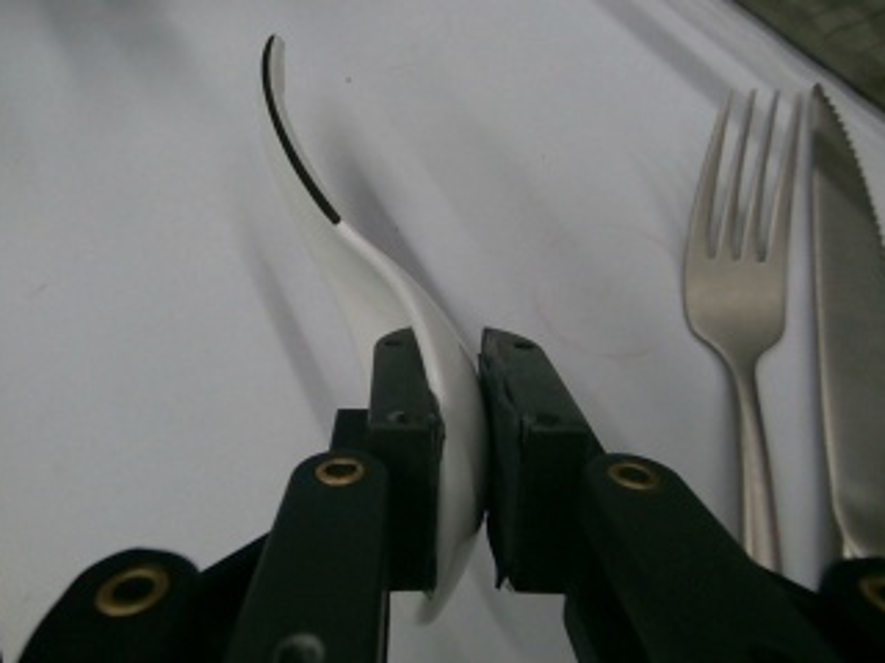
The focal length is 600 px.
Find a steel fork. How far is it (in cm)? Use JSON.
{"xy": [737, 252], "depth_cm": 15.3}
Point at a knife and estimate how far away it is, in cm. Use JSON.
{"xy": [869, 396], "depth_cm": 13.2}
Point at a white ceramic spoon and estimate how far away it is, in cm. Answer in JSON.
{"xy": [349, 255], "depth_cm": 11.8}
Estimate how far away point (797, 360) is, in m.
0.140
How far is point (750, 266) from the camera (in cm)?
15.1
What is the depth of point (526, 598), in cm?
12.6
